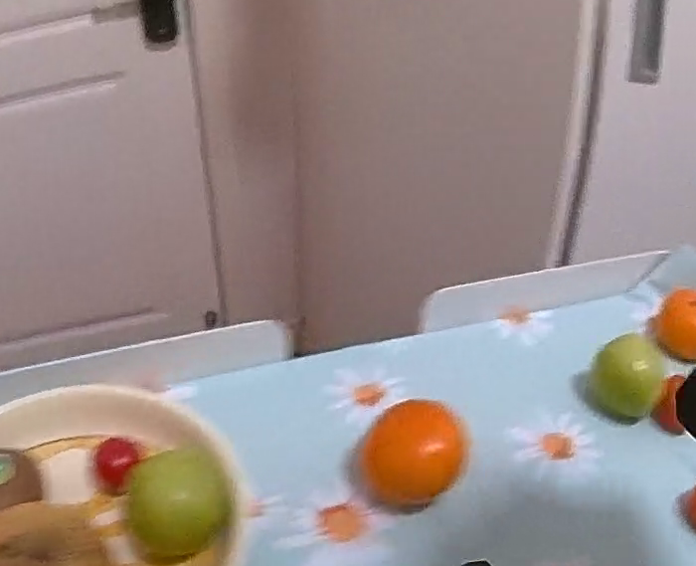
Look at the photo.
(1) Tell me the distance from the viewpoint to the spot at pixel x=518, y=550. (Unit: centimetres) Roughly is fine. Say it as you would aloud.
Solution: thirty centimetres
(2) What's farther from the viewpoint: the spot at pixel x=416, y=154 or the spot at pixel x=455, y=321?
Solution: the spot at pixel x=416, y=154
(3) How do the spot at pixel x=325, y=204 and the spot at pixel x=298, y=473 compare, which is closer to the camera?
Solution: the spot at pixel x=298, y=473
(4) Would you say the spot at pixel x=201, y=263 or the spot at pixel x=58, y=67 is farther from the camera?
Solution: the spot at pixel x=201, y=263
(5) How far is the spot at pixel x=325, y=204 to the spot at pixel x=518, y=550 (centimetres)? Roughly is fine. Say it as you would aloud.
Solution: ninety-four centimetres
